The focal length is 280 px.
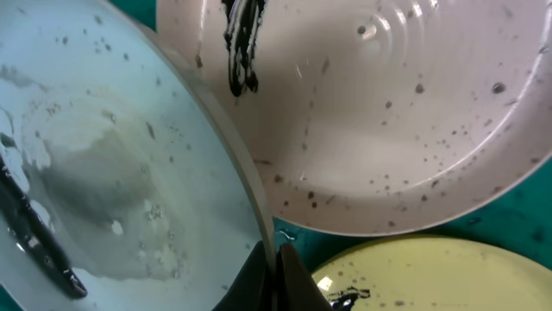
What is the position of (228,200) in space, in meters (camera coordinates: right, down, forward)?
(-0.015, 0.015, 0.092)

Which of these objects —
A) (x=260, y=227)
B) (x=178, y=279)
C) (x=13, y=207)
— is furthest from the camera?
(x=13, y=207)

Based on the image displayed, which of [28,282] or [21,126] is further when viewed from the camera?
[28,282]

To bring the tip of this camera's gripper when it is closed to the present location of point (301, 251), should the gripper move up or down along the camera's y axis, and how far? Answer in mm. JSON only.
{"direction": "down", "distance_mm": 25}

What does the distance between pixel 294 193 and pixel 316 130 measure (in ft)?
0.125

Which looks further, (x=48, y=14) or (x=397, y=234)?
(x=397, y=234)

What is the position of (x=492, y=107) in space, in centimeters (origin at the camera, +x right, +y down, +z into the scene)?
(10.0, -2.1, 12.7)

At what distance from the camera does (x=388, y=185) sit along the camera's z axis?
15.0 centimetres

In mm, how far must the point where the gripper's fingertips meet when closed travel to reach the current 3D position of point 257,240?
8

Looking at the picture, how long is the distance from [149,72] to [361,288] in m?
0.162

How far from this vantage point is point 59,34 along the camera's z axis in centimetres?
9.0

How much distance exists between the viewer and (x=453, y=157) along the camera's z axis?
0.138 metres

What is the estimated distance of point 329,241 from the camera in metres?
0.167

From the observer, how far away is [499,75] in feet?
0.402

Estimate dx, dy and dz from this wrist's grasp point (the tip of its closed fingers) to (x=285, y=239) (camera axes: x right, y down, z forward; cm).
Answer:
(0.8, 1.8, 7.7)

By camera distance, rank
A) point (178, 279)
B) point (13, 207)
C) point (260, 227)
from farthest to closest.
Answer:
point (13, 207), point (178, 279), point (260, 227)

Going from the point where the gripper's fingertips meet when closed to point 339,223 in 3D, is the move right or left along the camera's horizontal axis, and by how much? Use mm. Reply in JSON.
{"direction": "right", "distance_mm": 35}

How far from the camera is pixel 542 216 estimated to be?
144mm

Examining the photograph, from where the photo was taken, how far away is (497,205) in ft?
0.480

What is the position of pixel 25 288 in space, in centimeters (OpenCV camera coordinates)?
(-12.5, 6.7, 14.0)

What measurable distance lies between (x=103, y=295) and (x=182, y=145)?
3.74 inches

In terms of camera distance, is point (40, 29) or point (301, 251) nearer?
point (40, 29)

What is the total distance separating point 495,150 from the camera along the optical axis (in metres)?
0.128

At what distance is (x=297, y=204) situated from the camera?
0.154 m

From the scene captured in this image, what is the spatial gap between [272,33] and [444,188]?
0.116 m

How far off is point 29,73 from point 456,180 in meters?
0.188
